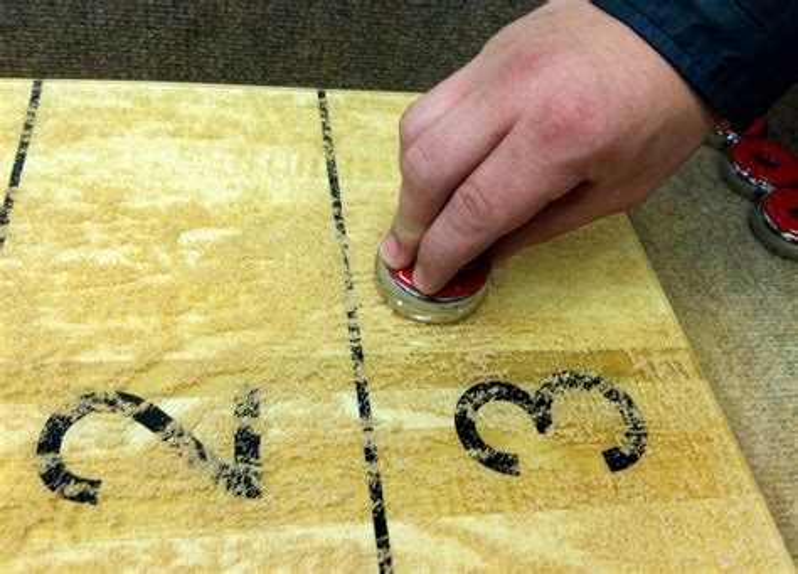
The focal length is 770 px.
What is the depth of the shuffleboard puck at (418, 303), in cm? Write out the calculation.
Edge pixels: (376, 284), (487, 288)
Actual size: about 8.4 cm
Apparent size = sqrt((487 - 376)^2 + (288 - 284)^2) = 111 px
Distance = focal length * actual size / apparent size = 770 * 8.4 / 111 = 58.3 cm
